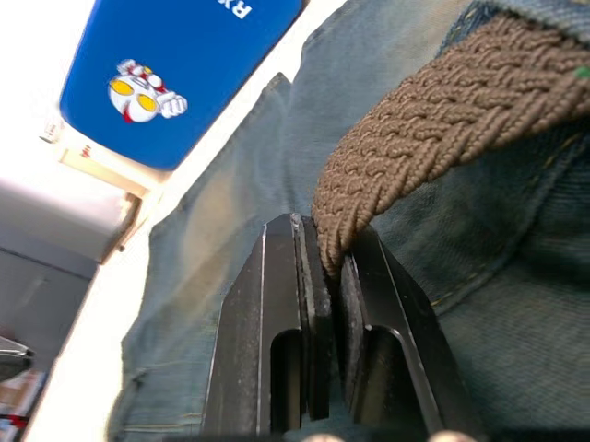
1. Has the spot at pixel x=344, y=283 got more than 16 cm of space between it and the camera? Answer in JSON.
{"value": false}
2. Has the spot at pixel x=370, y=153 got more than 3 cm of space between it and the camera? Answer in JSON.
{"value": true}
3. Has the spot at pixel x=552, y=199 got more than 18 cm of space between it and the camera? Answer in JSON.
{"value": false}
4. Has the spot at pixel x=525, y=226 got more than 4.2 cm of space between it and the camera? Answer in JSON.
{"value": true}
5. Has the spot at pixel x=547, y=377 got more than 19 cm of space between it and the camera? Answer in JSON.
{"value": false}
6. Has the spot at pixel x=89, y=79 got more than 20 cm of space between it and the camera? Answer in JSON.
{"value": true}
7. Let me know the depth of the spot at pixel x=121, y=110. [centimeters] Answer in JSON.
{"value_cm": 54.0}
